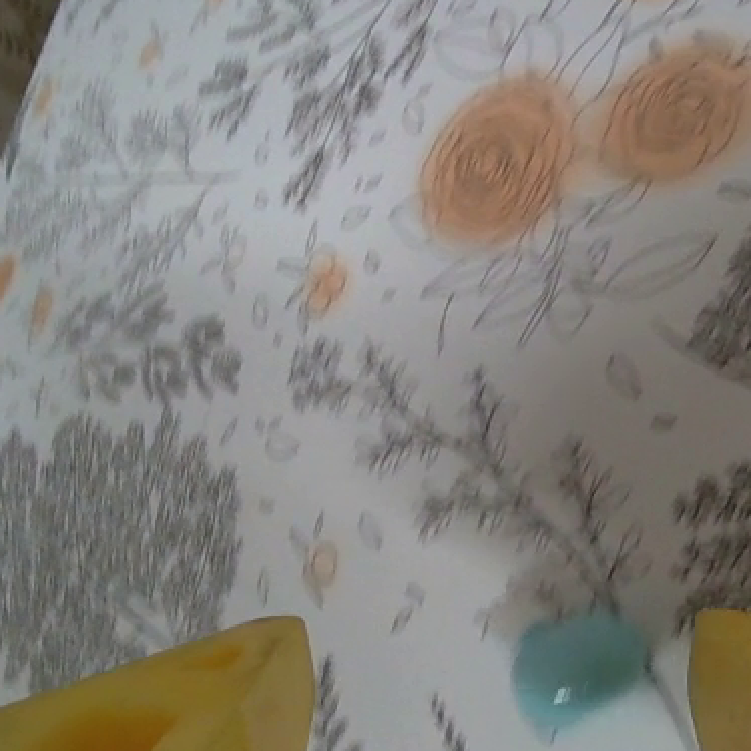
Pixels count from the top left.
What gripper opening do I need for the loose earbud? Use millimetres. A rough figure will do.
16
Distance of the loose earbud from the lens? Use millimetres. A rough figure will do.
124
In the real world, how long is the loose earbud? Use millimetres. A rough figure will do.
23
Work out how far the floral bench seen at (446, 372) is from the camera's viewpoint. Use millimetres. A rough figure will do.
162
